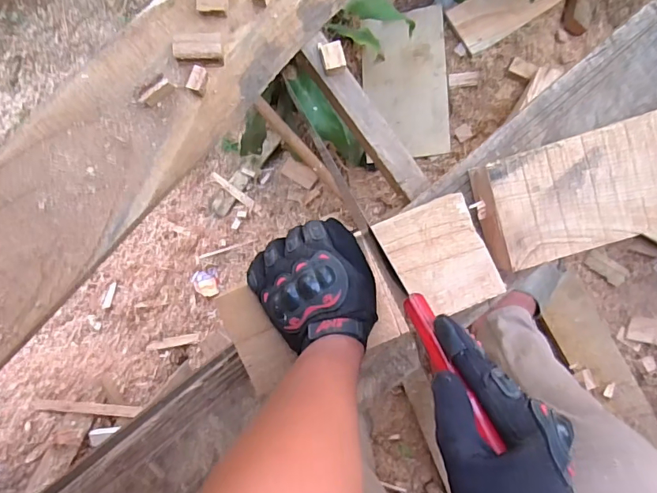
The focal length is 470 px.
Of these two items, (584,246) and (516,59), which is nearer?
(584,246)

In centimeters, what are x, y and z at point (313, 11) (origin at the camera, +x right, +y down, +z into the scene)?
(-1.9, -28.5, 56.8)

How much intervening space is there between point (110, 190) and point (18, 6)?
1821 millimetres

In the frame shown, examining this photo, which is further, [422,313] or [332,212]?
[332,212]

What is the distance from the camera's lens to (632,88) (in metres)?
0.543

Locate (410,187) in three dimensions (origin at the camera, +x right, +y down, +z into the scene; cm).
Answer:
(10.2, -7.3, 58.3)

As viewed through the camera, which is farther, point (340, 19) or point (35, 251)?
point (340, 19)

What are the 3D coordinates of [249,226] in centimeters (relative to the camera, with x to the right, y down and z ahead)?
(-23.3, -6.0, 138.7)

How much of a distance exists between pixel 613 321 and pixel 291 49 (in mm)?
1057

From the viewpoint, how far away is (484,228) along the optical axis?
0.530m

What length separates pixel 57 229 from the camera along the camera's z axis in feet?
1.827

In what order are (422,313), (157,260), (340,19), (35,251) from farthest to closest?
(157,260)
(340,19)
(35,251)
(422,313)

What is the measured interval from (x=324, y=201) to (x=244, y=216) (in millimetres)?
252

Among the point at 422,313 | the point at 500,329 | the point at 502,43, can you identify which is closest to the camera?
the point at 422,313

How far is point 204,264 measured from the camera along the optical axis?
1.352m

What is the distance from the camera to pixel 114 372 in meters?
1.242

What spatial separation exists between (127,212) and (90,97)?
141 mm

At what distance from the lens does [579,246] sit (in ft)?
1.626

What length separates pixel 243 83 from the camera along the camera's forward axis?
564 mm

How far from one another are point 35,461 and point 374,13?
1.376 metres

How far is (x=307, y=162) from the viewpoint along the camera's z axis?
3.926 feet

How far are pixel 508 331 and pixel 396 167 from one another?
501 millimetres

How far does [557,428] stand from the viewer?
0.307 m
